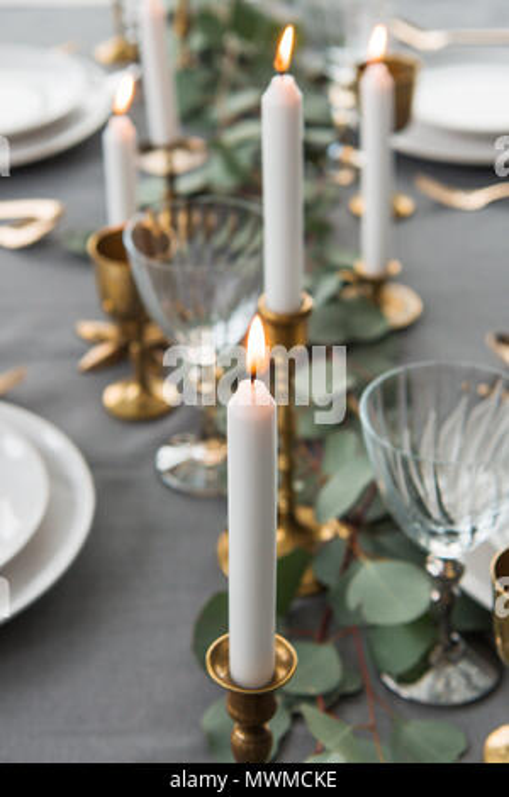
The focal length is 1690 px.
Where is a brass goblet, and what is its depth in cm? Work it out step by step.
Location: (134, 328)
Opposite edges: (104, 228), (146, 419)
Size in the image = sqrt((146 - 104)**2 + (419 - 228)**2) = 196 px
Actual size ~ 12.1 cm
Depth = focal length * actual size / size in the image = 1690 * 12.1 / 196 = 104.3 cm
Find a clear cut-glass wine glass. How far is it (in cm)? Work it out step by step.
Location: (199, 309)
Opposite edges: (195, 492), (202, 197)
Size in the image = sqrt((202 - 195)**2 + (492 - 197)**2) = 295 px
Actual size ~ 17.4 cm
Depth = focal length * actual size / size in the image = 1690 * 17.4 / 295 = 99.7 cm
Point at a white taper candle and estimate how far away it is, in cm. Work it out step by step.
Location: (251, 529)
Opposite edges: (251, 380), (251, 685)
Size in the image = 685 - 380 = 305 px
Actual size ~ 12.9 cm
Depth = focal length * actual size / size in the image = 1690 * 12.9 / 305 = 71.5 cm
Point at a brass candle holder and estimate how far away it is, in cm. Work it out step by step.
Location: (289, 511)
Opposite edges: (285, 314), (299, 592)
Size in the image = sqrt((299 - 285)**2 + (592 - 314)**2) = 278 px
Actual size ~ 15.3 cm
Depth = focal length * actual size / size in the image = 1690 * 15.3 / 278 = 93.0 cm
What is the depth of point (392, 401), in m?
0.896
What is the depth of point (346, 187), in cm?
132.1
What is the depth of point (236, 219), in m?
1.067
